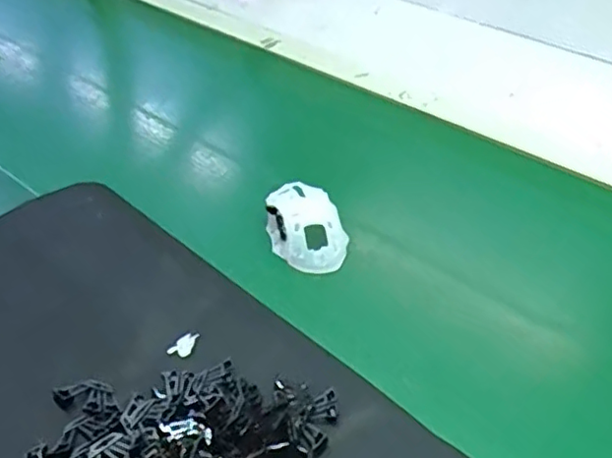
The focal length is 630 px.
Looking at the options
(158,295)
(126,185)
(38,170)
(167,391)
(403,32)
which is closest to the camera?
(167,391)

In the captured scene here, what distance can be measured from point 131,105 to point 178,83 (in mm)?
118

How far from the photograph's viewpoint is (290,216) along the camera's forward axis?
1.896ft

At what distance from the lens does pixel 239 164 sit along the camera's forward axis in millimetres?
1739

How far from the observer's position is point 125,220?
1.968 feet

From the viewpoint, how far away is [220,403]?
437 millimetres

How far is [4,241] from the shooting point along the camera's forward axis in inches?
22.59

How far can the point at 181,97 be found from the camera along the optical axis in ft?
4.81

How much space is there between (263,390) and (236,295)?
10.8 cm

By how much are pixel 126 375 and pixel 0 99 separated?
779 mm

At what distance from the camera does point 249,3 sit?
107.9 cm

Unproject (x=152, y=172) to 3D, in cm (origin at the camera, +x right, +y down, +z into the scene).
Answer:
(-40.2, -14.8, 164.6)

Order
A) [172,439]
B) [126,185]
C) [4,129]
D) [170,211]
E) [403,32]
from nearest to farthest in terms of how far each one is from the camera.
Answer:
[172,439], [403,32], [4,129], [126,185], [170,211]

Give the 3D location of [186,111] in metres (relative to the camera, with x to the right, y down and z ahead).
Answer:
(-0.285, -0.281, 1.506)

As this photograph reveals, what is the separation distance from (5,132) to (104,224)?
29.13 inches

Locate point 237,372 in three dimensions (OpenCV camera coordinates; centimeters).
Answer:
(-5.0, 10.5, 46.1)

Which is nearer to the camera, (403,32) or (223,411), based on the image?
(223,411)

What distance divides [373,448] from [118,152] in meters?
1.24

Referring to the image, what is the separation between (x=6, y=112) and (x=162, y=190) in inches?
24.83

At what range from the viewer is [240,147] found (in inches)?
66.61

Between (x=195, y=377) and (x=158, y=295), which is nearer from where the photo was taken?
(x=195, y=377)

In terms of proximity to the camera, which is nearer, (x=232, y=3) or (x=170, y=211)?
(x=232, y=3)

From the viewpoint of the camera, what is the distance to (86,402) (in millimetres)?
445
